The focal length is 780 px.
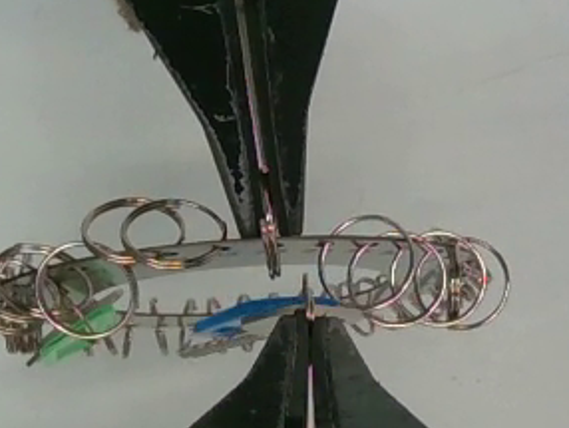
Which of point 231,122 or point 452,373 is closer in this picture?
point 231,122

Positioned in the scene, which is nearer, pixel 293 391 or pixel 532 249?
pixel 293 391

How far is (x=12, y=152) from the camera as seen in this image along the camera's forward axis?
0.40m

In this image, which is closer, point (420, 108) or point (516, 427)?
point (516, 427)

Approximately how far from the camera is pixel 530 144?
51.4 cm

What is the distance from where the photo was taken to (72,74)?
423mm

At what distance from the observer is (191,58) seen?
142 millimetres

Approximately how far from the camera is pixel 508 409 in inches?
17.82

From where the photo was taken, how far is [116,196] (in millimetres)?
413

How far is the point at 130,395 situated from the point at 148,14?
11.24 inches

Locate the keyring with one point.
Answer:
(191, 243)

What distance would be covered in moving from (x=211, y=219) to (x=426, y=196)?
0.451 ft

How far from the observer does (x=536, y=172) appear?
0.51m

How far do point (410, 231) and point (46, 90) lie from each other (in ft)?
0.72

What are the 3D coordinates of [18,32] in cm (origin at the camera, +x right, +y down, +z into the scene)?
(-14.0, -9.6, 42.1)

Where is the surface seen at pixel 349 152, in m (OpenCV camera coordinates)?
(0.039, -0.037, 0.467)

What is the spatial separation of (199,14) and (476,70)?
41.1cm

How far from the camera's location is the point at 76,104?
0.42m
